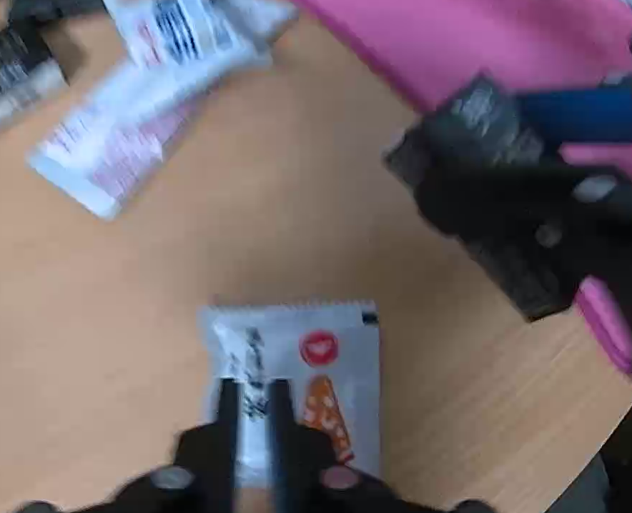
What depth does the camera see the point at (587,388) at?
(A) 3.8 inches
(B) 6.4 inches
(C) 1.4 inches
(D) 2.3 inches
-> B
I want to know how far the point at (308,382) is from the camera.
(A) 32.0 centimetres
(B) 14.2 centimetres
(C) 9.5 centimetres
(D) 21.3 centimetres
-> B
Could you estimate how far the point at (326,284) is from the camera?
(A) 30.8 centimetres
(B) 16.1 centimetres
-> B
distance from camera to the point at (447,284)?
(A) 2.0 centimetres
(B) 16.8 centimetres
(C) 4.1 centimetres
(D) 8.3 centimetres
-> B
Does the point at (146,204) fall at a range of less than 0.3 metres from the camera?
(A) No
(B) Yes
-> B
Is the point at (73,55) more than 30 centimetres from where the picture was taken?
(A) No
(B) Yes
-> A
